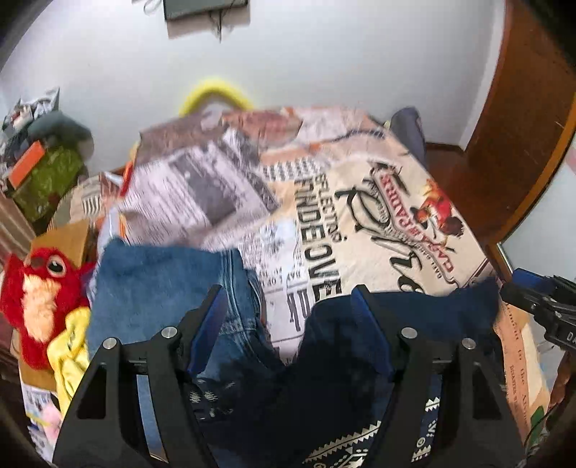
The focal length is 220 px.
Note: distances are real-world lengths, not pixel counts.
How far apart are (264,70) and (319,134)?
2.543 feet

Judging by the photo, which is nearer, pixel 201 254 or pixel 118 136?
pixel 201 254

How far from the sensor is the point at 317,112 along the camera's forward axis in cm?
53.6

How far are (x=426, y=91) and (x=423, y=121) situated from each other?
0.268 m

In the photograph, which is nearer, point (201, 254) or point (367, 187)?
point (201, 254)

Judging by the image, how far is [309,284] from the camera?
0.994 feet

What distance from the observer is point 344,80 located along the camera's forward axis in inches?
40.79

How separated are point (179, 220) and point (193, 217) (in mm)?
26

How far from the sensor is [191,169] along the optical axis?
38.8 centimetres

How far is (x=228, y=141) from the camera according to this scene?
45.1 cm

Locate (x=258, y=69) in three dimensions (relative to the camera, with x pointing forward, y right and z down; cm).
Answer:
(92.3, -16.0, -85.3)

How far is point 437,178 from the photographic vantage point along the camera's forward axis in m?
1.287

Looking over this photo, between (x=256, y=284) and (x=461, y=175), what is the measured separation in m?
1.874

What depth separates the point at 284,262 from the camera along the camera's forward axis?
0.329 metres

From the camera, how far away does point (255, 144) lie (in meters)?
0.479

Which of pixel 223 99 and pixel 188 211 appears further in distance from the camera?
pixel 223 99

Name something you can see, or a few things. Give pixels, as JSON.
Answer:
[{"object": "red plush toy", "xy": [40, 292]}, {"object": "yellow cloth", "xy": [72, 353]}]

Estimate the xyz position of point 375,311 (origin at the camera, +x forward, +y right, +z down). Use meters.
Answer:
(0.085, 0.037, 0.034)
